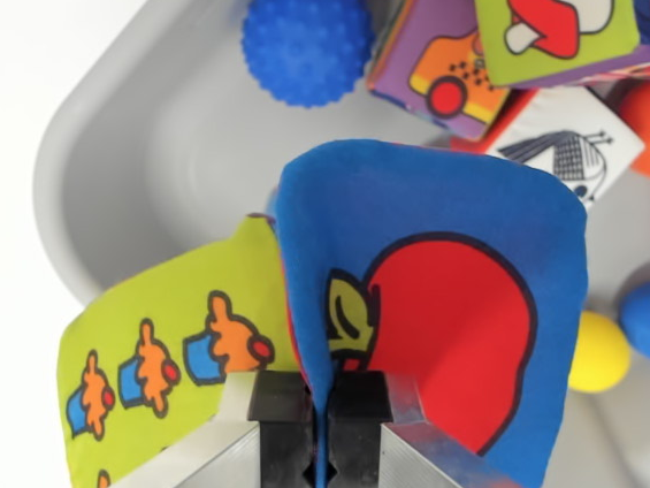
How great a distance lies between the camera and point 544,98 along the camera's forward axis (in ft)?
1.172

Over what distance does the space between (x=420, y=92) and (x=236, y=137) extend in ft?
0.504

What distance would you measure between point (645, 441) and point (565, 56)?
351 mm

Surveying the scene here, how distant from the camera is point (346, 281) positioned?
0.119m

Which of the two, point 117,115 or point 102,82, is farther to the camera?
point 117,115

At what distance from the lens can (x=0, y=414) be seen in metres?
0.536

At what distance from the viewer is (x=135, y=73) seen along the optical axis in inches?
13.10

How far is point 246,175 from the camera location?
453 mm

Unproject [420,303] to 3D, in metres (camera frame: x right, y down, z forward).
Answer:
(0.021, 0.013, 0.125)

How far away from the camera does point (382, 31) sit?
0.410 metres

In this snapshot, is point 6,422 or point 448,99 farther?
point 6,422

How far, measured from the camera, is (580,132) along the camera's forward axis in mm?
363

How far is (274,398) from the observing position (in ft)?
0.341

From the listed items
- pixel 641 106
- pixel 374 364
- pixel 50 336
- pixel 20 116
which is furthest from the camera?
pixel 50 336

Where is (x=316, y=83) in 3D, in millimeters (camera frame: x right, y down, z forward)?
(-5, -100, 361)

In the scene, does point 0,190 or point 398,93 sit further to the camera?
point 0,190

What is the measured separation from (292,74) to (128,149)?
5.28 inches

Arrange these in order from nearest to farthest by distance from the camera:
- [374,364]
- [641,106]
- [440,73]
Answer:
[374,364] < [440,73] < [641,106]

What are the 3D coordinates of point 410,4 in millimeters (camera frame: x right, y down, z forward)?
(51, -145, 351)

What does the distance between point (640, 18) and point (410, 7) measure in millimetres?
137

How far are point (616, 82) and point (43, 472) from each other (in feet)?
1.950

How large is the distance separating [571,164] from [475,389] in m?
0.277

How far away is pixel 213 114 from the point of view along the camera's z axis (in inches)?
17.23
